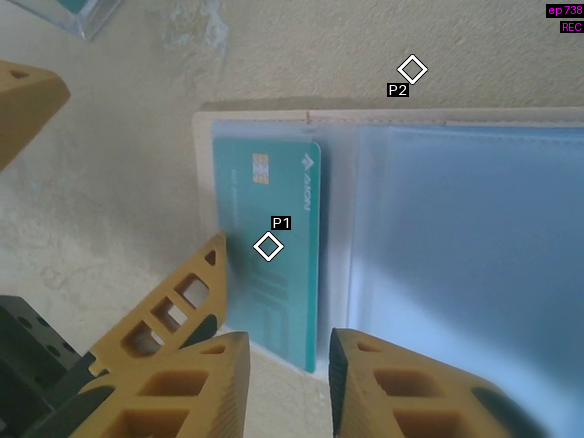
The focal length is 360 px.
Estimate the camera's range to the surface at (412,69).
10.5 centimetres
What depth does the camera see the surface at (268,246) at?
13.5 centimetres
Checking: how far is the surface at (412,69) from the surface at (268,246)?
7.7 centimetres
